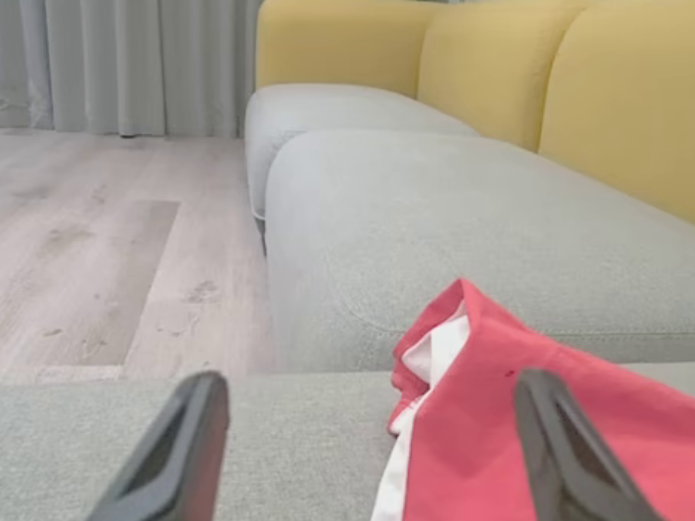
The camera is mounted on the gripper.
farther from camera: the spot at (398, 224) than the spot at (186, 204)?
no
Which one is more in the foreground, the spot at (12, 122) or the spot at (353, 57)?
Should be the spot at (353, 57).
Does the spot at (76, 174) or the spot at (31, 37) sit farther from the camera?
It's the spot at (31, 37).
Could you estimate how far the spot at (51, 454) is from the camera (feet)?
Roughly 1.1ft from the viewpoint.
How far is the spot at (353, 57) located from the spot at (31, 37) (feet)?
Just about 5.3ft.
